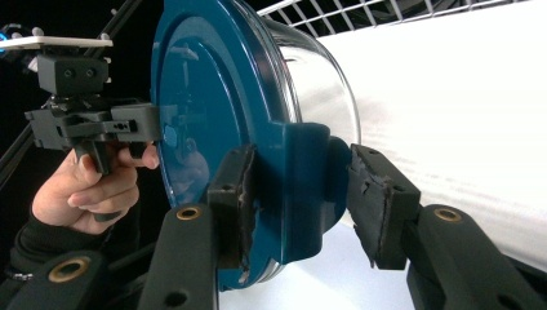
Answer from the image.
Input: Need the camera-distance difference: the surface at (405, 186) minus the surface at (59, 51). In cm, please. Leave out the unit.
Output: -16.1
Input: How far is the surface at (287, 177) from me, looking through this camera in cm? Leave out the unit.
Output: 8.7
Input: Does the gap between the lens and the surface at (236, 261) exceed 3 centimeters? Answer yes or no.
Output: Yes.
